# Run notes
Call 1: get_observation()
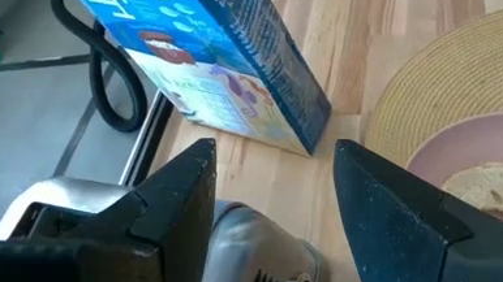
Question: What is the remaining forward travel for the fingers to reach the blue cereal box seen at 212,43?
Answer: 252 mm

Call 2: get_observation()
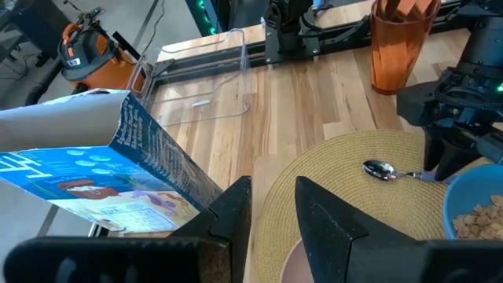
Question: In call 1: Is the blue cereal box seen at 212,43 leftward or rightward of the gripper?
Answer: left

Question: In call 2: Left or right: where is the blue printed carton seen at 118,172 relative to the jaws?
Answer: left

